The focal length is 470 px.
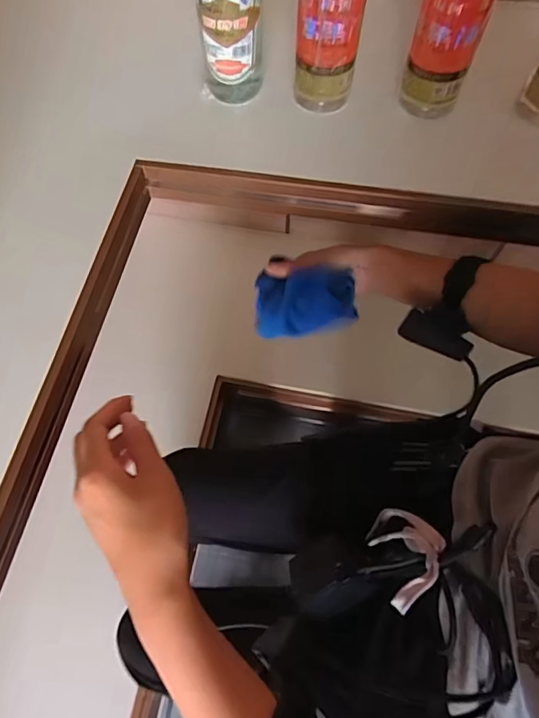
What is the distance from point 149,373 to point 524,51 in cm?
77.5

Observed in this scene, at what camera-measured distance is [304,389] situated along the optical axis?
3.182ft

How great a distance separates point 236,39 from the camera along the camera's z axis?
48.1 cm

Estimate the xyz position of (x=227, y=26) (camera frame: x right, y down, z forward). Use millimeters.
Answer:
(-45, -336, 467)

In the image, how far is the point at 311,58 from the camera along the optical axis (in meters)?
0.490

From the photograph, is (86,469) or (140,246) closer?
(86,469)

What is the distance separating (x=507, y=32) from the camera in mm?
639

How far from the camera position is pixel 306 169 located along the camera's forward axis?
31.39 inches

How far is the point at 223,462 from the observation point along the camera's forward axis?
619 mm

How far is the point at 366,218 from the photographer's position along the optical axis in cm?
54.0

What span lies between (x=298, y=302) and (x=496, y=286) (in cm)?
20.7

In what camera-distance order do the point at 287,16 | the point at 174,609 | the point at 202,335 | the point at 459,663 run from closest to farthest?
the point at 174,609, the point at 459,663, the point at 287,16, the point at 202,335

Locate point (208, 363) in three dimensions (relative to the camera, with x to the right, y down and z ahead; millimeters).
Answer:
(-122, 7, 916)

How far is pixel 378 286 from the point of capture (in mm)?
556

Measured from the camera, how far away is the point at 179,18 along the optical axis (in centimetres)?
71.2

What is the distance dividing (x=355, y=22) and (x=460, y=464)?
44.2cm

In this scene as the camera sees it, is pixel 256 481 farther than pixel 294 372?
No

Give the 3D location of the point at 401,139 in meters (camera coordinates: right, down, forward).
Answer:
(0.201, -0.339, 0.729)

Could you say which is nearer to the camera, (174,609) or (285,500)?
(174,609)

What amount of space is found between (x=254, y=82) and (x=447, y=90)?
0.224 m

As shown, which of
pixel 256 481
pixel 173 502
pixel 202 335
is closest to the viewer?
pixel 173 502

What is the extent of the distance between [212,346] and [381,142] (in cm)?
45.5

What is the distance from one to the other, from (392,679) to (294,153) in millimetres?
723
